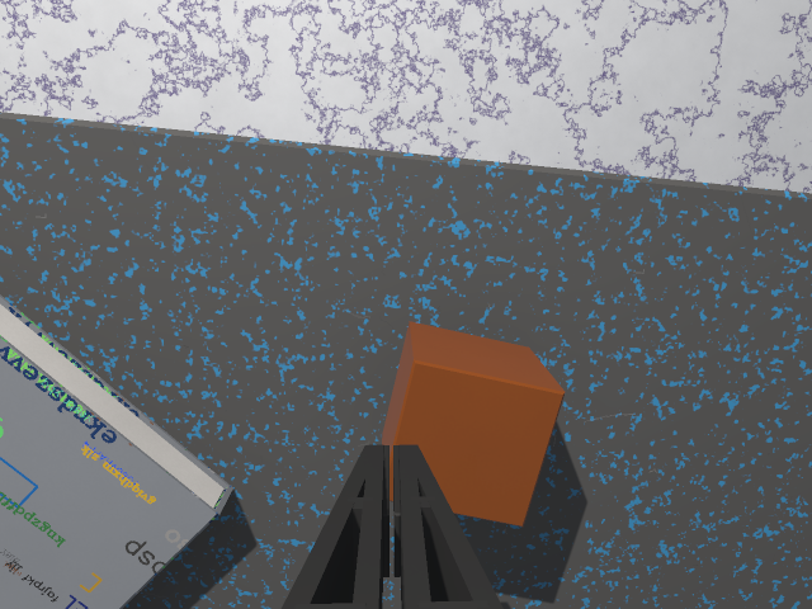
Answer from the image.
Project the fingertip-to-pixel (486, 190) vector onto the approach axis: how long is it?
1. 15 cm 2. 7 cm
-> 2.
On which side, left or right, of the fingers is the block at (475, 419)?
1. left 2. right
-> 2.
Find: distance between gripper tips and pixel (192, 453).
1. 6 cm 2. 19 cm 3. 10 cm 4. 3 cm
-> 3.
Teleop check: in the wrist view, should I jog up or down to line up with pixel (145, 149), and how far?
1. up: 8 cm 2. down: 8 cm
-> 1.
